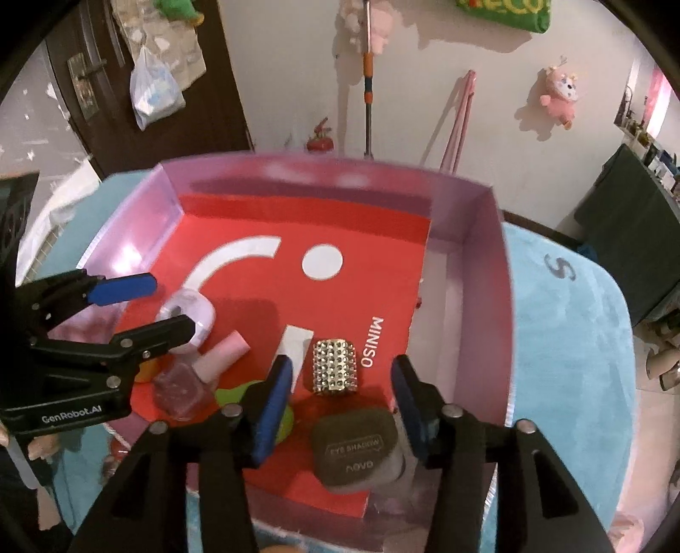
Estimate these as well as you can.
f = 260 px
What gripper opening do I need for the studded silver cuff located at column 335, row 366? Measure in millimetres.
I'd say 24 millimetres.
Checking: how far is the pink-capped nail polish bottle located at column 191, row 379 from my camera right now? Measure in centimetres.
Around 14.2 centimetres.
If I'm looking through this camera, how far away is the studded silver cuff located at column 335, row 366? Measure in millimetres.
It's 139 millimetres away.
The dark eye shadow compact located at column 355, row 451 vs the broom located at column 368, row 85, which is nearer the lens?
The dark eye shadow compact is nearer the lens.
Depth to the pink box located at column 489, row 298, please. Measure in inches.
5.2 inches or so.
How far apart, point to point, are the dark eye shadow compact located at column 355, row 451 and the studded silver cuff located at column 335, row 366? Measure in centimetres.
4.9 centimetres
